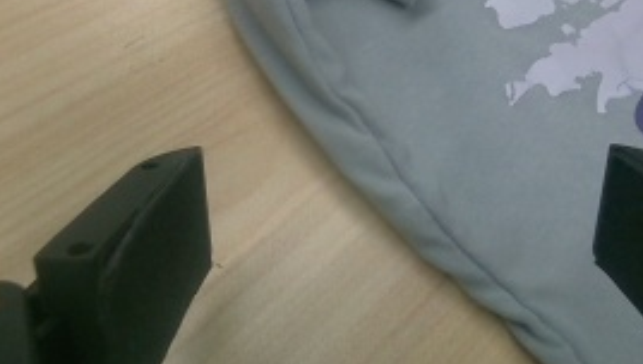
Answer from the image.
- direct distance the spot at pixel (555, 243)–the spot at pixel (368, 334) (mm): 54
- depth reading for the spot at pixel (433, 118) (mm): 148
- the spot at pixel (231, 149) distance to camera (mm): 142
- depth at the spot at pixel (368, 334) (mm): 124
